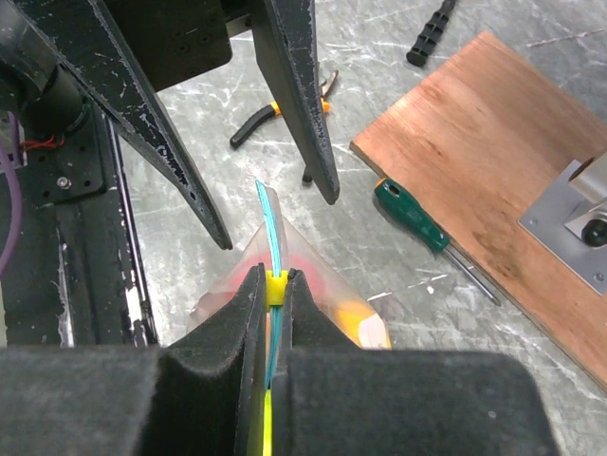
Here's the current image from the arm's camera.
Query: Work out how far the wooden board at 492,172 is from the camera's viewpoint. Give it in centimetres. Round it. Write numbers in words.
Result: forty-two centimetres
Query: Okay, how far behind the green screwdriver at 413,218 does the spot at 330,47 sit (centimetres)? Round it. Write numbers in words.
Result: eight centimetres
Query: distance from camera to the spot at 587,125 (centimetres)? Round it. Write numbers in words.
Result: forty-four centimetres
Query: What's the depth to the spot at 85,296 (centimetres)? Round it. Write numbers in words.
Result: thirty-seven centimetres
